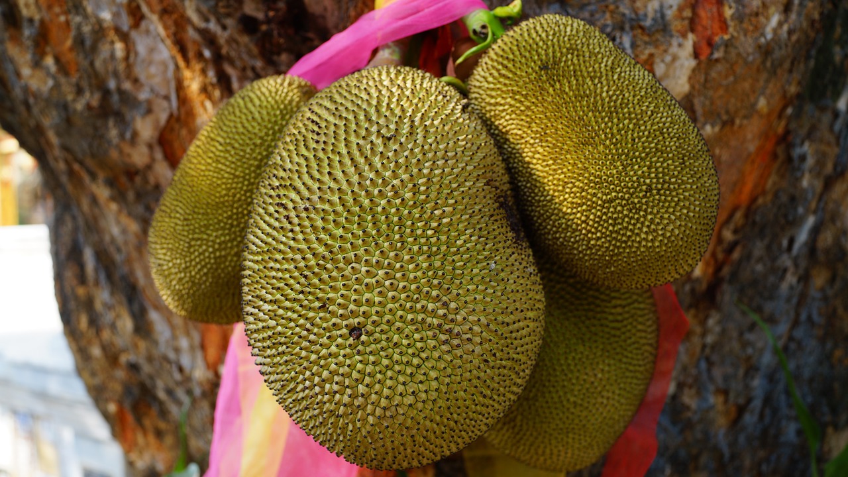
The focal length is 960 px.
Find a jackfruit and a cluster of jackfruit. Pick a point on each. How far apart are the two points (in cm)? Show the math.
Jackfruit: pixel (391, 273), depth ≈ 81.2 cm
Cluster of jackfruit: pixel (446, 244), depth ≈ 83.1 cm
Offset across the image ≈ 5.3 cm
Depth offset = 83.1 - 81.2 = 1.9 cm
Straight-line distance = √(offset across the image² + depth offset²) = √(5.3² + 1.9²) = 5.6 cm
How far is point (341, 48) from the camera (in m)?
1.049
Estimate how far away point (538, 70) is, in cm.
94.0
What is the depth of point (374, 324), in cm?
79.7
